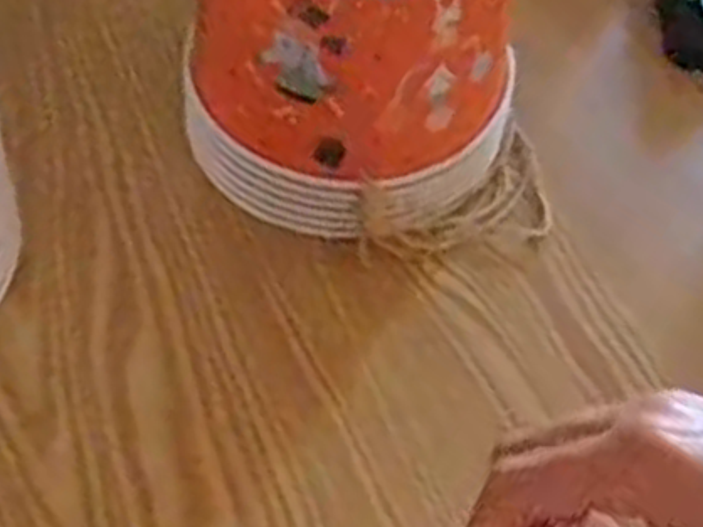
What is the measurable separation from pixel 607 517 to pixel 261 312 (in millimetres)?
244

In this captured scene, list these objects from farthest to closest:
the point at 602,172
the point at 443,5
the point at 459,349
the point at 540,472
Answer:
1. the point at 602,172
2. the point at 459,349
3. the point at 443,5
4. the point at 540,472

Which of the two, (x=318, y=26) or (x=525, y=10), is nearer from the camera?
(x=318, y=26)

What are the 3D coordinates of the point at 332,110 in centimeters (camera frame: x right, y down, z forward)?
(-0.8, -6.6, 50.9)

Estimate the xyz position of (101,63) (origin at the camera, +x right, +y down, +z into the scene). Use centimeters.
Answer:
(-13.4, -10.8, 62.9)

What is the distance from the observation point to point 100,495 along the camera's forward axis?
0.489m

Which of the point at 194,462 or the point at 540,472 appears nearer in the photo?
the point at 540,472

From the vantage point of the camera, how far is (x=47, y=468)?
493mm

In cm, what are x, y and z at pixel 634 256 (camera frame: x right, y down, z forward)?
(13.9, -0.4, 58.0)

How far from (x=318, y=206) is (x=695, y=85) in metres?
0.232

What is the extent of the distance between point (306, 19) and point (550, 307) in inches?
7.23

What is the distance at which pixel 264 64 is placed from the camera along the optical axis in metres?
0.502

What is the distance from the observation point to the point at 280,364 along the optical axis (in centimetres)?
53.0

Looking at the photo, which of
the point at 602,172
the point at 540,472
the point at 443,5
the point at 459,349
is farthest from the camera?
the point at 602,172

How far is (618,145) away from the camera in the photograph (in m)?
0.617

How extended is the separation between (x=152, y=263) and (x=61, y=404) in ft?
0.264

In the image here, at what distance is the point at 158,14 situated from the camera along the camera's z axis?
651 millimetres

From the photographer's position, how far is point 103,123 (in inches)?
23.62

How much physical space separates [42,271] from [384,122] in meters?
0.174

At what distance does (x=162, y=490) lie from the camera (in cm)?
49.2

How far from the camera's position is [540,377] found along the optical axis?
533mm

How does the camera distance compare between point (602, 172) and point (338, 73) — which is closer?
point (338, 73)

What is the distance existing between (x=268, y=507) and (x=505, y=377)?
121mm
